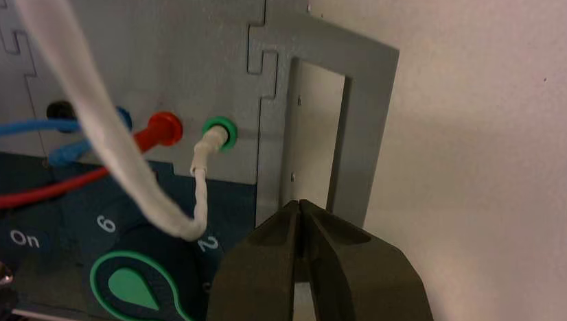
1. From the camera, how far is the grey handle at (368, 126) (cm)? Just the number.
11.0
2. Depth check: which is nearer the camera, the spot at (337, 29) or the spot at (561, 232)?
spot at (337, 29)
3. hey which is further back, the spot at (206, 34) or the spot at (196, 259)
spot at (196, 259)
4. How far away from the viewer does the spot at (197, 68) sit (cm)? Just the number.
11.0
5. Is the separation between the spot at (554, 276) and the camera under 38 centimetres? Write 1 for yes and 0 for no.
1
